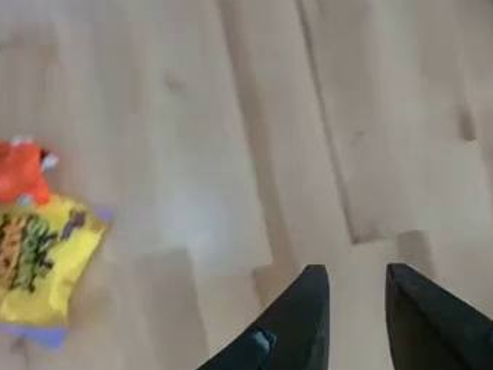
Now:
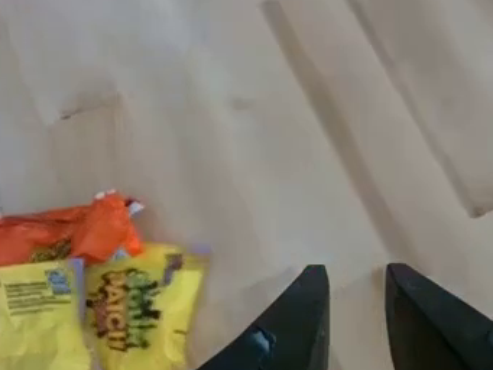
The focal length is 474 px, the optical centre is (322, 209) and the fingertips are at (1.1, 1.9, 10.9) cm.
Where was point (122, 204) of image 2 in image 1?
[37, 155]
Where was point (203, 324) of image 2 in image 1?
[91, 280]
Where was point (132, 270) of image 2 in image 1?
[33, 218]
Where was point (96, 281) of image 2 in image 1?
out of view
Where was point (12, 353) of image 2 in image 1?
out of view
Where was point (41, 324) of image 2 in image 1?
out of view
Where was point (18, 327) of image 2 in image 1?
out of view
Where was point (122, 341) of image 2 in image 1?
[9, 280]
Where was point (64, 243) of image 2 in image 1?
out of view
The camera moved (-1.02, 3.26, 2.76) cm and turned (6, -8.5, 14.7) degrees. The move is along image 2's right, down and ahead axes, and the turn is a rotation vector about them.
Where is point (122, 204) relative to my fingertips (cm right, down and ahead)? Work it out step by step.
Match in image 1: (37, 155)
Lens distortion: small
Without the rotation = (37, 155) rotated by (-6, 8.5, -14.7) degrees = (127, 267)
Disparity in y = 267 - 204 = 63 px
Pixels from centre = 267 - 209 = 58 px
Depth = (focal length * move down - pixels from centre * move ahead) / disparity = (474 * 3.26 - 58 * 2.76) / 63 = (1545.24 - 160.08) / 63 = 1385.16 / 63 = 22.0 cm
Right of the camera = (x - centre x) * depth / focal length = (122 - 322) * 22.0 / 474 = -9.3 cm
Down from the camera = (y - centre y) * depth / focal length = (204 - 209) * 22.0 / 474 = -0.2 cm
Offset = (right, down, depth) - fingertips = (-9.3, -0.2, 22.0) - (1.1, 1.9, 10.9) = (-10.4, -2.1, 11.1) cm
Between the fingers? no
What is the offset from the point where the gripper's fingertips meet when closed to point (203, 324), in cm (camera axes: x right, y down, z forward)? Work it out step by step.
Match in image 1: (91, 280)
Lens distortion: small
Without the rotation = (91, 280) rotated by (-6, 8.5, -14.7) degrees = (198, 372)
Disparity in y = 372 - 324 = 48 px
Pixels from centre = 372 - 209 = 163 px
Depth = (focal length * move down - pixels from centre * move ahead) / disparity = (474 * 3.26 - 163 * 2.76) / 48 = (1545.24 - 449.88) / 48 = 1095.36 / 48 = 22.8 cm
Right of the camera = (x - centre x) * depth / focal length = (203 - 322) * 22.8 / 474 = -5.7 cm
Down from the camera = (y - centre y) * depth / focal length = (324 - 209) * 22.8 / 474 = 5.5 cm
Offset = (right, down, depth) - fingertips = (-5.7, 5.5, 22.8) - (1.1, 1.9, 10.9) = (-6.8, 3.6, 11.9) cm
Between the fingers? no
